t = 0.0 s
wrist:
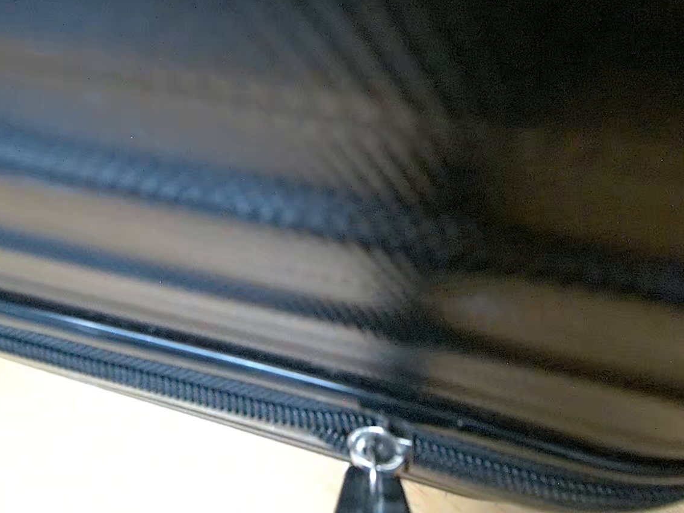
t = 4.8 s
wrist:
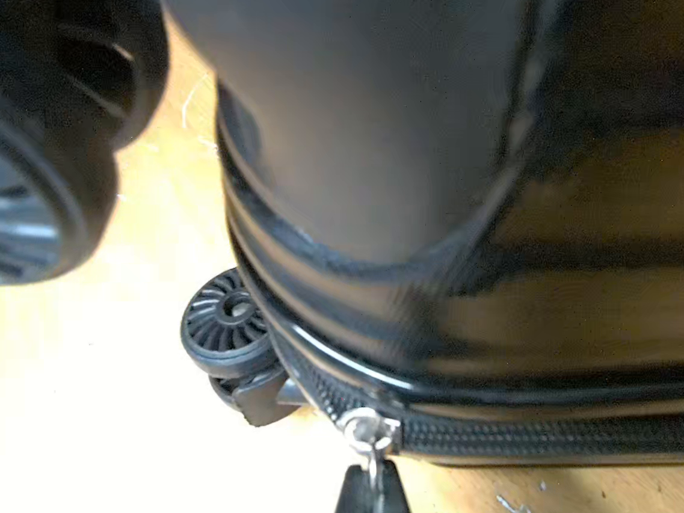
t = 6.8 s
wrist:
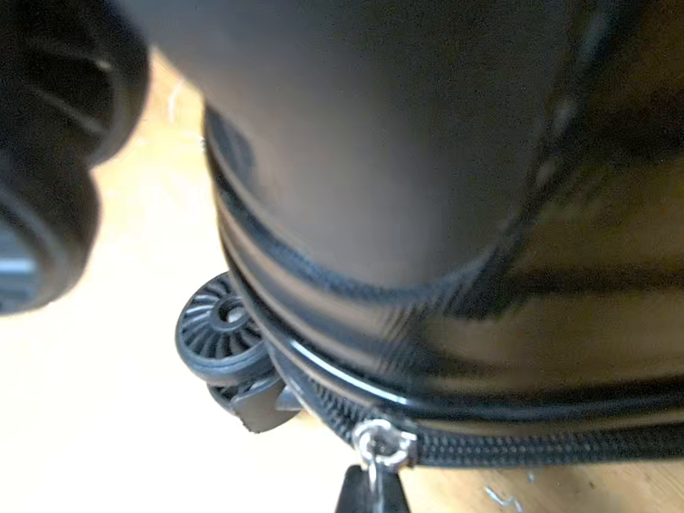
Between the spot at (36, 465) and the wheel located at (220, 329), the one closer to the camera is the wheel located at (220, 329).
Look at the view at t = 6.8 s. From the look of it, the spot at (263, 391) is 6.1 in from the camera.
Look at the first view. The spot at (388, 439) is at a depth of 3.8 in.
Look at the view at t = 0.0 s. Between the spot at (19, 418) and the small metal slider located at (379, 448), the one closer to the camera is the small metal slider located at (379, 448).
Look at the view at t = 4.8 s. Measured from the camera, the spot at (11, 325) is 9.5 in away.
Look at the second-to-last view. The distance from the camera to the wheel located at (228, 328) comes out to 6.1 in.
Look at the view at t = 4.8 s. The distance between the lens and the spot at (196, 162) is 11.7 in.
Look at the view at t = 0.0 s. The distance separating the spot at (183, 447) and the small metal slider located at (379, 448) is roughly 4.8 in.
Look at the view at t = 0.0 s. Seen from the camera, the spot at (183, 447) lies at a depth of 7.1 in.
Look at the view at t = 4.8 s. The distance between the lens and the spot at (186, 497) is 7.1 in.
